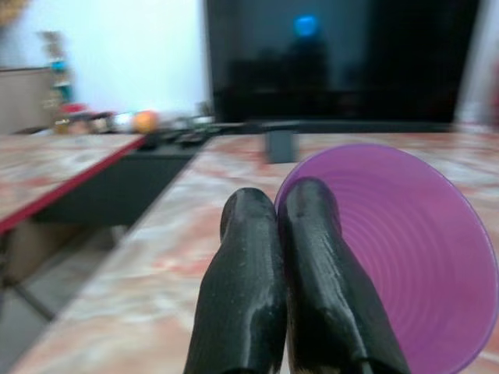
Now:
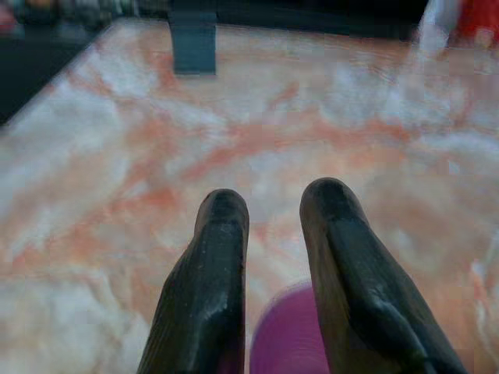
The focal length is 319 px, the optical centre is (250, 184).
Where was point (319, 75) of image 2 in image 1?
hidden
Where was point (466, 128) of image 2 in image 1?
out of view
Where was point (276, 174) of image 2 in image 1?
hidden
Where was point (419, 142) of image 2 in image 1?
[480, 194]
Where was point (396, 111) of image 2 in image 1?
[453, 176]
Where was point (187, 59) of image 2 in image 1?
[276, 151]
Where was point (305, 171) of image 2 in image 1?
hidden
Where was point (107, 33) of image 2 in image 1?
[210, 142]
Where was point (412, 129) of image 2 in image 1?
[471, 187]
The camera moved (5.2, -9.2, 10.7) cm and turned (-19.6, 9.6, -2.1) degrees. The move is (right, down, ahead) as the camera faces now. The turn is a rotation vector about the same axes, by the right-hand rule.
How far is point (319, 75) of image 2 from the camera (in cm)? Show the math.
In image 1: hidden, so can't triangulate
Depth by eye ~ 55.6 cm
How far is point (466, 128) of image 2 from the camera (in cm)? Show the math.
In image 1: out of view, so can't triangulate
Depth by eye ~ 46.2 cm
